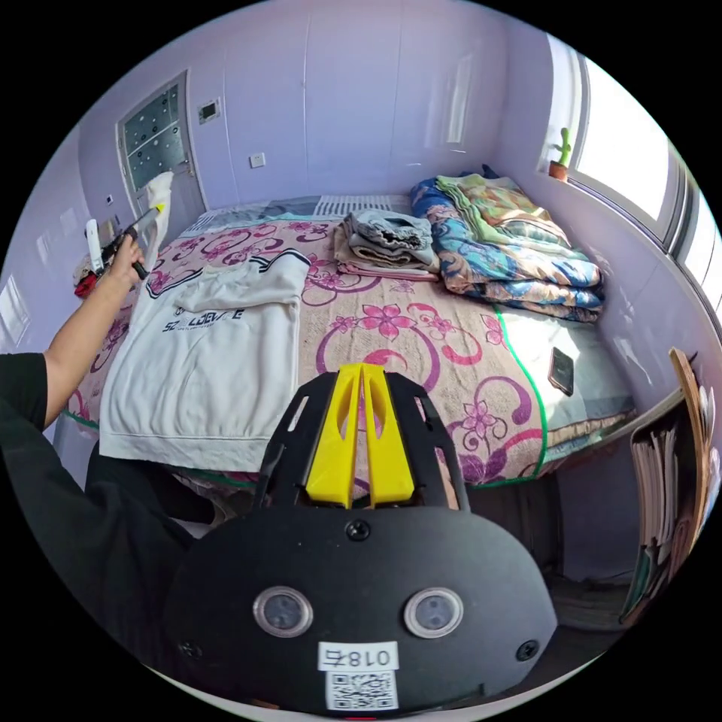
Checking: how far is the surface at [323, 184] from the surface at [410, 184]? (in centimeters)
54.5 cm.
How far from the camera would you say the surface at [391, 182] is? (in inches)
40.0 in.
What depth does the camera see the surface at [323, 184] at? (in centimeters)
101.4 cm.
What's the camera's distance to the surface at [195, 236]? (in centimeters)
76.3 cm.
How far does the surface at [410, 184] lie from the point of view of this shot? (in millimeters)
1020 mm.
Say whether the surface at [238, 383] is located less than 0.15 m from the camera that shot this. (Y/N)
N.
